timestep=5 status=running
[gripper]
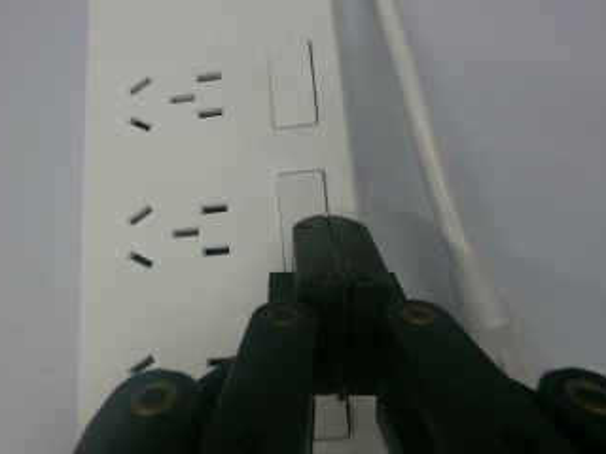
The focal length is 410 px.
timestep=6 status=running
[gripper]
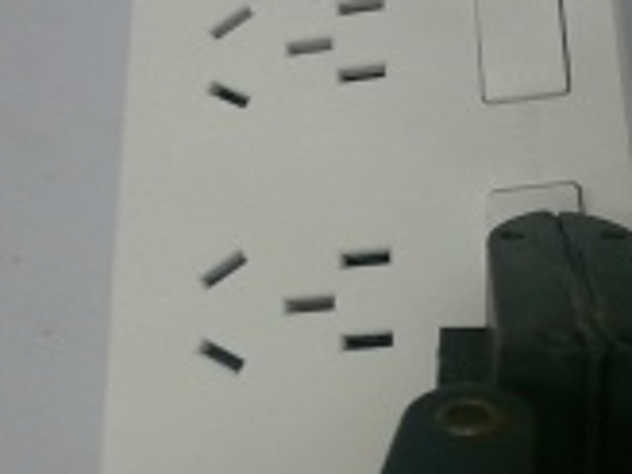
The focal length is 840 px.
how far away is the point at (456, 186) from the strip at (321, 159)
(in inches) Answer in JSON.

{"answer_in": 0.9}

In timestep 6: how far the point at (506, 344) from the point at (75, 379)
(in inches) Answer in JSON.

{"answer_in": 4.5}

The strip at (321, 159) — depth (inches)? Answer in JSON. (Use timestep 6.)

{"answer_in": 5.3}

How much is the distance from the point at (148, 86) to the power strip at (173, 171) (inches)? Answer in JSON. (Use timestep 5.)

{"answer_in": 1.3}

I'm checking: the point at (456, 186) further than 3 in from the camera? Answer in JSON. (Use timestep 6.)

{"answer": true}

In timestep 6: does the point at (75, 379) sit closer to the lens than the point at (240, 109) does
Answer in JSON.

{"answer": false}

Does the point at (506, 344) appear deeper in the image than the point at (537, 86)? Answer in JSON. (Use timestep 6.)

{"answer": false}

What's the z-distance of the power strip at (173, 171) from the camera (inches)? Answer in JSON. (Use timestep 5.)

{"answer_in": 4.9}

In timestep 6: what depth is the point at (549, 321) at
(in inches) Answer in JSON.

{"answer_in": 3.0}

